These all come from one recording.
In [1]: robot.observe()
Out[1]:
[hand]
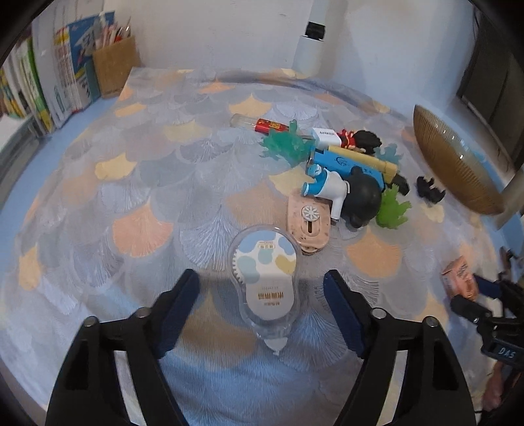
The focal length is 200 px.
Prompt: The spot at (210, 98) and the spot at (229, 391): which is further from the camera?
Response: The spot at (210, 98).

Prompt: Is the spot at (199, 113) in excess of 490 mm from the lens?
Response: No.

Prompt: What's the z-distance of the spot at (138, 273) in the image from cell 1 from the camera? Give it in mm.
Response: 114 mm.

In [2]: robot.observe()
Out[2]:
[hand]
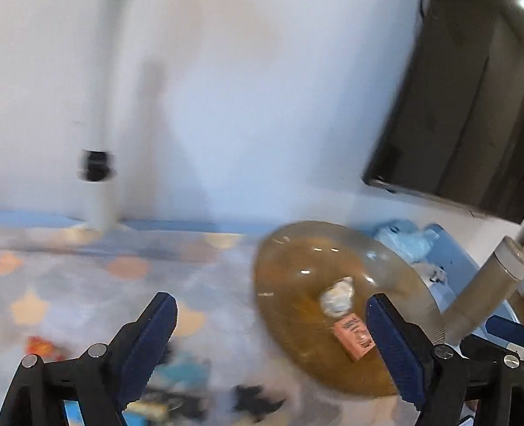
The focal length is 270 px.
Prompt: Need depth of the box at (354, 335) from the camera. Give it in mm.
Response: 293 mm.

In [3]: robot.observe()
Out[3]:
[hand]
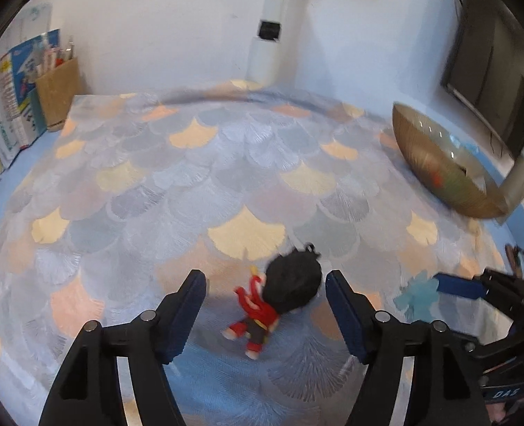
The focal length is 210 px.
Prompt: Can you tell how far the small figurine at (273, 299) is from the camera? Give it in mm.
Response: 103 mm.

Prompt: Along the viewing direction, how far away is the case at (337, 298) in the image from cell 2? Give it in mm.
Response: 343 mm.

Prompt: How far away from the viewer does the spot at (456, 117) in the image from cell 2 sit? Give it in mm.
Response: 311 mm.

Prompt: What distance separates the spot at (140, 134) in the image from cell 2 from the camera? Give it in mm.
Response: 320 mm.

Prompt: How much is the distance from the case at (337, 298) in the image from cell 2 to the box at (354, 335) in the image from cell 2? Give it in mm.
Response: 62 mm.

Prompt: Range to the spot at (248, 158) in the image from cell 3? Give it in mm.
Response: 212 mm.

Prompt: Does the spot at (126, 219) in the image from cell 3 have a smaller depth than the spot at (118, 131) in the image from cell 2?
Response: Yes.

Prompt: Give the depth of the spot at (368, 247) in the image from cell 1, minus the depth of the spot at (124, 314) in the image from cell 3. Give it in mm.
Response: 50 mm.

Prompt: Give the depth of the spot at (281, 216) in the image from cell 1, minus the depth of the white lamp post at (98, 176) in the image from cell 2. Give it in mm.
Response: -100 mm.

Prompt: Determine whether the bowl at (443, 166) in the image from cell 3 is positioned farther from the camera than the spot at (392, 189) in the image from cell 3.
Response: No.

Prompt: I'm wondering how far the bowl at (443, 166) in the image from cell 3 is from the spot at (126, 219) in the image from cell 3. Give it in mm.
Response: 319 mm.

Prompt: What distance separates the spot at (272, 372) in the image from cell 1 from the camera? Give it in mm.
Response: 93 mm.

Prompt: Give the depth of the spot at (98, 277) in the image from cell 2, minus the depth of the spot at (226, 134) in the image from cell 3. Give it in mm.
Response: 37 mm.

